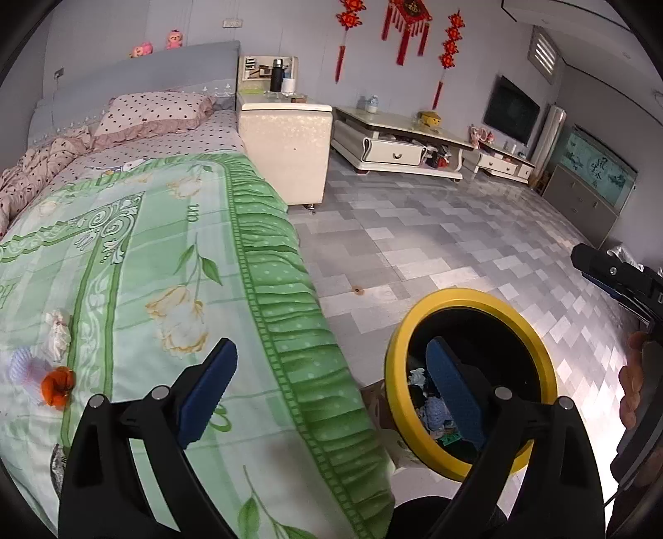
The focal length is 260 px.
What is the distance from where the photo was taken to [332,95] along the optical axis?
2.025 meters

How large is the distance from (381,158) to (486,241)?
1066 mm

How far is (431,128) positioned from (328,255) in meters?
2.006

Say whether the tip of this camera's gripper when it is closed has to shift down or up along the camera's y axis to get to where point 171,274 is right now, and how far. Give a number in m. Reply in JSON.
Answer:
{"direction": "up", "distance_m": 0.027}

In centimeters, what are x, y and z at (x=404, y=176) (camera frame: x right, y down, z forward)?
(66.2, -86.2, 219.7)

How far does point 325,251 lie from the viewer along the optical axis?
123.2cm

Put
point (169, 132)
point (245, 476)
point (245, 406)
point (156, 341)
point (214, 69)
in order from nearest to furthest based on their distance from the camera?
point (245, 476) → point (245, 406) → point (156, 341) → point (169, 132) → point (214, 69)

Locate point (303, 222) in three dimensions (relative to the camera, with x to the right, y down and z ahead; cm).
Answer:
(-15.9, -25.7, 137.9)

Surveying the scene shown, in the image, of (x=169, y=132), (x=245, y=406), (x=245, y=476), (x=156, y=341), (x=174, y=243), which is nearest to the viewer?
(x=245, y=476)

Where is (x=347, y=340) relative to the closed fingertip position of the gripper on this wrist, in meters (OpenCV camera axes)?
(0.052, 0.220, 0.760)

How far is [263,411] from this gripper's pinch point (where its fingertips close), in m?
0.150

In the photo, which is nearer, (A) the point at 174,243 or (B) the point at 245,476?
(B) the point at 245,476

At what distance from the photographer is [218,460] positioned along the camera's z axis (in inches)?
6.57

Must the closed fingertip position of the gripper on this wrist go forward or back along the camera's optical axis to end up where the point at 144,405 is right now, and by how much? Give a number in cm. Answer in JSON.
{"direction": "back", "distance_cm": 7.3}

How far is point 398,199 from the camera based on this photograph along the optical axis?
1.799 metres

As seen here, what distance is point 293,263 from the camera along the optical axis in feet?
1.334

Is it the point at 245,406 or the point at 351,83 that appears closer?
the point at 245,406

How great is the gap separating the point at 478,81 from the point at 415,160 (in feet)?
6.253

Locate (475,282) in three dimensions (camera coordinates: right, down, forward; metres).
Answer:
(0.788, 0.076, 1.248)

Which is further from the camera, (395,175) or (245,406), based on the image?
(395,175)

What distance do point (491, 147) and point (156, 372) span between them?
159.20 inches

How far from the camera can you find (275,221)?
1.512ft

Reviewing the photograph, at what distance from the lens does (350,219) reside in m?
1.478

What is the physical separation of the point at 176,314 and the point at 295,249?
0.229 m

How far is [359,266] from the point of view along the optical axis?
46.86 inches

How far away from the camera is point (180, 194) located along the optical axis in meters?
0.474

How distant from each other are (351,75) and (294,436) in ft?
8.710
